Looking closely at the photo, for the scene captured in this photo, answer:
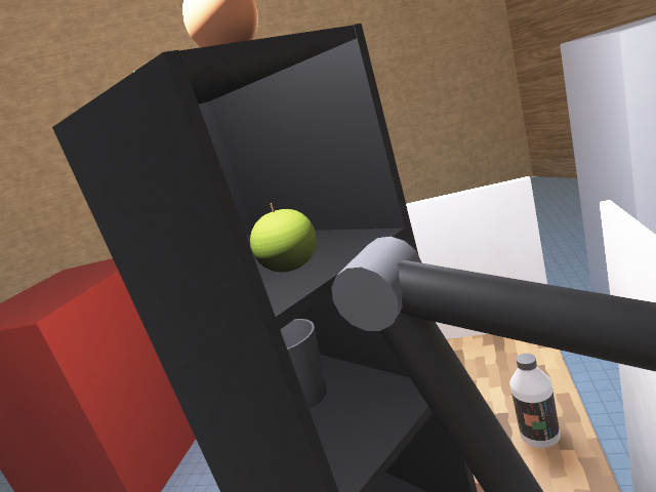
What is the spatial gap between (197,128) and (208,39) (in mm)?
105

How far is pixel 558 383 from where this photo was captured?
880 millimetres

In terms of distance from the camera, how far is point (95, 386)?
165.1 cm

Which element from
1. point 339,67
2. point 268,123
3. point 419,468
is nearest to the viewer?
point 339,67

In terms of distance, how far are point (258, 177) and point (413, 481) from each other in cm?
54.3

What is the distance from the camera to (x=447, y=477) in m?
0.670

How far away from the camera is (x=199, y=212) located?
0.386 metres

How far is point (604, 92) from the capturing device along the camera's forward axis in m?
1.578

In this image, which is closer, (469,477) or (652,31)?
(469,477)

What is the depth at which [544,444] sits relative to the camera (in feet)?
2.459

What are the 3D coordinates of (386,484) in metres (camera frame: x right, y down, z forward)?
(0.098, 0.398, 0.756)

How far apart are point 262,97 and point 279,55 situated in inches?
7.23

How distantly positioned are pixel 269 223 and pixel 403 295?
0.560 ft

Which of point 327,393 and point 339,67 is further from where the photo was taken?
point 327,393

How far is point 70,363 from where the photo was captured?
61.87 inches

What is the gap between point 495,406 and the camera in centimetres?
87.2

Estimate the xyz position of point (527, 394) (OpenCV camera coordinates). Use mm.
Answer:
(319, 237, 726)

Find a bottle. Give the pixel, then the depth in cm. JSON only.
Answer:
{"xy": [534, 403], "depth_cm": 72.7}
